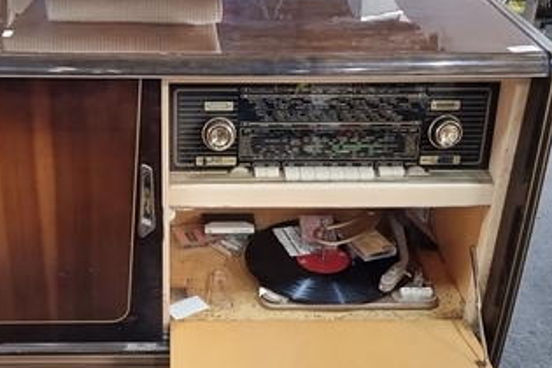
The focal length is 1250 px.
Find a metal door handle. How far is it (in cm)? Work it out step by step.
Location: (146, 202)
Edge pixels: (144, 235), (146, 165)
Apparent size = √((146 − 144)² + (235 − 165)²) = 70 px
Real size ≈ 11.8 cm
Distance = focal length × real size ÷ apparent size = 1250 × 11.8 ÷ 70 = 210.7 cm
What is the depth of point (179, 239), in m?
2.575
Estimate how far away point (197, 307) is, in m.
2.335
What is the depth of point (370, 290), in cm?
238.4
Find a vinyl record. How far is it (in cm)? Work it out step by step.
Location: (307, 279)
Edge pixels: (244, 256), (382, 293)
Apparent size = √((382 − 244)² + (293 − 256)²) = 143 px
Real size ≈ 27.6 cm
Distance = focal length × real size ÷ apparent size = 1250 × 27.6 ÷ 143 = 241.3 cm
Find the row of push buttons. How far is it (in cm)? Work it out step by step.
Location: (328, 172)
Edge pixels: (253, 172), (403, 172)
Apparent size = 403 − 253 = 150 px
Real size ≈ 26.0 cm
Distance = focal length × real size ÷ apparent size = 1250 × 26.0 ÷ 150 = 216.7 cm
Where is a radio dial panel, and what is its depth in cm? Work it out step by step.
Location: (332, 128)
Edge pixels: (174, 128), (493, 121)
Apparent size = √((493 − 174)² + (128 − 121)²) = 319 px
Real size ≈ 54.5 cm
Distance = focal length × real size ÷ apparent size = 1250 × 54.5 ÷ 319 = 213.6 cm
